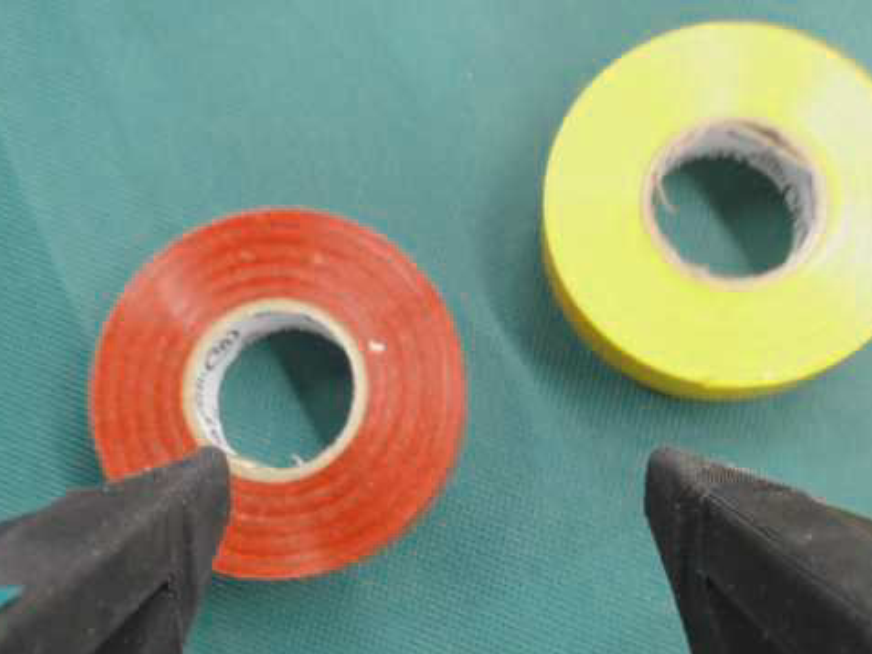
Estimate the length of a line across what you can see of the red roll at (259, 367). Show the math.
True size ≈ 7.4 cm
Endpoints: (144, 268), (422, 508)
Size in pixels = sqrt((422 - 144)^2 + (508 - 268)^2) = 367 px
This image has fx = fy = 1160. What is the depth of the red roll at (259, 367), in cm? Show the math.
Depth = focal length * true size / size in pixels = 1160 * 7.4 / 367 = 23.4 cm
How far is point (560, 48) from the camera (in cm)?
25.5
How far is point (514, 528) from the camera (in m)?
0.24
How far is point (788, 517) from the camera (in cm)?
12.2
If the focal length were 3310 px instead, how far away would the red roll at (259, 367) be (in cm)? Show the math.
Depth = focal length * true size / size in pixels = 3310 * 7.4 / 367 = 66.7 cm
